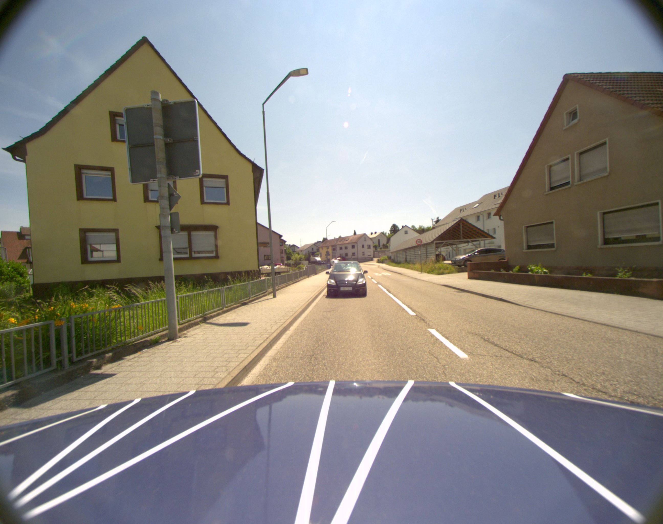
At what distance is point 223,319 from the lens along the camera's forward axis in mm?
6661

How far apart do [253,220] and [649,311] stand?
1474 cm

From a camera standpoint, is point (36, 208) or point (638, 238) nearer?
point (638, 238)

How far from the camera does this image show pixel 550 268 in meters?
11.6

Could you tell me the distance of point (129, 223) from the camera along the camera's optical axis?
36.0 ft

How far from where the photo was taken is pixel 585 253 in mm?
9904

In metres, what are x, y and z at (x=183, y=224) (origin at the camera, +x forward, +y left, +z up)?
(11.73, 7.51, 2.04)

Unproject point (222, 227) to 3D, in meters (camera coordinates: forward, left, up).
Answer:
(12.30, 5.85, 1.98)

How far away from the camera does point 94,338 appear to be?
11.3 feet

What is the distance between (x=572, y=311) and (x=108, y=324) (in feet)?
35.3

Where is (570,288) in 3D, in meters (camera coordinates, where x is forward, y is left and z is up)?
(8.61, -8.80, -0.90)

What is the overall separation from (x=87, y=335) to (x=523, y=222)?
1742 centimetres

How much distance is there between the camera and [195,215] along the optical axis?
12.5 m

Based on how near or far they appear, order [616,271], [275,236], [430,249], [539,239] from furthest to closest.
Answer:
[275,236] > [430,249] > [539,239] > [616,271]

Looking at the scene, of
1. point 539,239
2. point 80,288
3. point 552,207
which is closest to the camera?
point 80,288

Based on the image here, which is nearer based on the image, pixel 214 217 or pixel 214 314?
pixel 214 314

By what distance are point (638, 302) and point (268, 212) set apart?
40.4 ft

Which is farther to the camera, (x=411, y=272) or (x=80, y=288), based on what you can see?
(x=411, y=272)

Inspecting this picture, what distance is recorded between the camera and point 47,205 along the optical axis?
32.9 feet

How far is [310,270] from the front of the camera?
2539cm

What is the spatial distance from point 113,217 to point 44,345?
10.8 meters

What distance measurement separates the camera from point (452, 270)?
19382 millimetres

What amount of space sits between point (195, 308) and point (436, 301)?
8.22m
